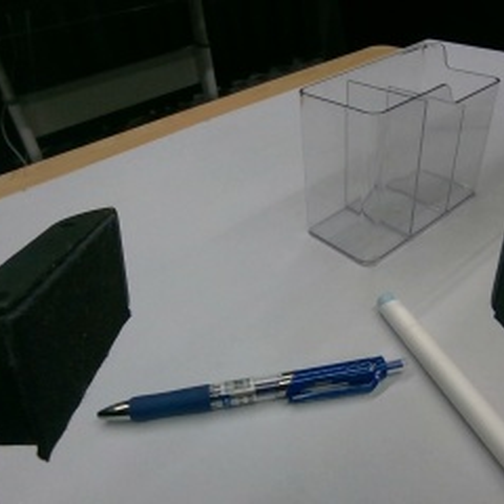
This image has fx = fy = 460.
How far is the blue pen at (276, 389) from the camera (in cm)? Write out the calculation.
Physical span ≈ 14.4 cm
Opposite edges: (108, 417), (398, 370)
Span in the image = √((398 − 108)² + (417 − 370)²) = 294 px
Depth = focal length × physical span ÷ span in the image = 460 × 14.4 ÷ 294 = 22.5 cm
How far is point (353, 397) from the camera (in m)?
0.22
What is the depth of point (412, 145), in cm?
26.2
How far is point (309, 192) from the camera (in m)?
0.30
